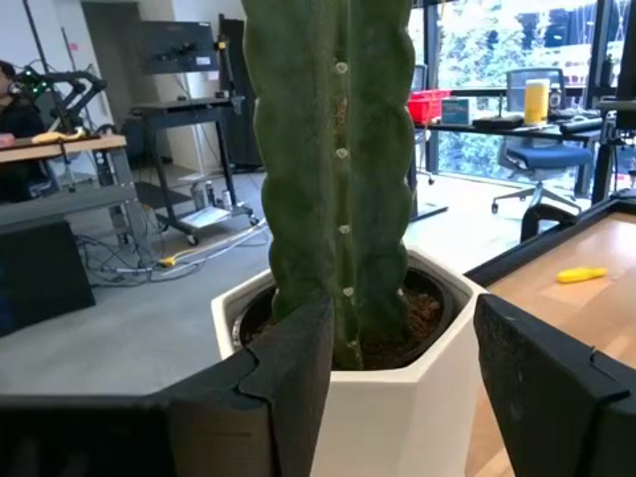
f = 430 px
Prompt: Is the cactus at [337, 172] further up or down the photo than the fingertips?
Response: up

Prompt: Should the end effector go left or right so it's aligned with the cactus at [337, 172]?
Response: left

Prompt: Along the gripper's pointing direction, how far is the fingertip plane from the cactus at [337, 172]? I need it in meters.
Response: 0.076

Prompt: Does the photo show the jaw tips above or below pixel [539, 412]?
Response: above

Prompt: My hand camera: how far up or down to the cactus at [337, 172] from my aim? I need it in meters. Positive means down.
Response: -0.023

